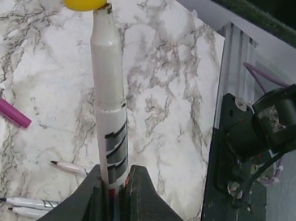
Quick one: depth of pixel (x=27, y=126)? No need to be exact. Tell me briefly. About 0.35m.
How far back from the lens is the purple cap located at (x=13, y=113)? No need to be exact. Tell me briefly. 0.34m.
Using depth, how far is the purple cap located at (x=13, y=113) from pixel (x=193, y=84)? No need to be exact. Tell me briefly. approx 0.32m
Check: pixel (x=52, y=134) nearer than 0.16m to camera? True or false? False.
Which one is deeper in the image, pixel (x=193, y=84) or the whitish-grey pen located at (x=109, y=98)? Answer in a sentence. Pixel (x=193, y=84) sits farther back.
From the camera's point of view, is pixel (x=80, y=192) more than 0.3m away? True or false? False.
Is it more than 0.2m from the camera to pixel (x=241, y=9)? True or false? False.
